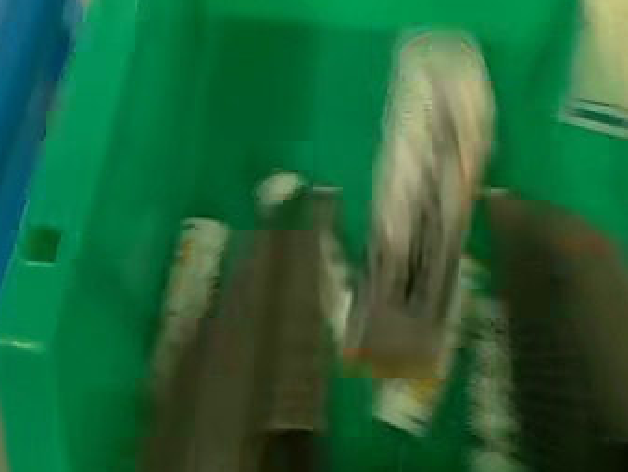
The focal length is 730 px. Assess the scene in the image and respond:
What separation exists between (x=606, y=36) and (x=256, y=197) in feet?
0.364

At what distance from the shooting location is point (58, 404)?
0.132 meters

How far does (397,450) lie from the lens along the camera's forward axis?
19.0 cm

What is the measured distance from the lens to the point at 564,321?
0.070 meters

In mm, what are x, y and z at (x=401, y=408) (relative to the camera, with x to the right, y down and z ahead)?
(22, 44, 192)

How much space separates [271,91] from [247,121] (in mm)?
13

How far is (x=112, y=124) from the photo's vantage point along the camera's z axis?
0.148 m

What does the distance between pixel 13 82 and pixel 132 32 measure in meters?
0.028

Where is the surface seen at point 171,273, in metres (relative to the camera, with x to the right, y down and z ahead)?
(-0.041, 0.010, 0.210)

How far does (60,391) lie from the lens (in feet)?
0.434

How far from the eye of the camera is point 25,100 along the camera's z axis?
16.5cm

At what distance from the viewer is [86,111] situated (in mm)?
148

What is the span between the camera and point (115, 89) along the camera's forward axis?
151 millimetres

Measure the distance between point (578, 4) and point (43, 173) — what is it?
0.459 ft

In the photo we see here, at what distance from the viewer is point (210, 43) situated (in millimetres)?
241

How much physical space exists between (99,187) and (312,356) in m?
0.090

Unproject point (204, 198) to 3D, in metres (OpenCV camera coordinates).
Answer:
(-0.034, -0.012, 0.227)

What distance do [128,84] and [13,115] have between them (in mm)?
28
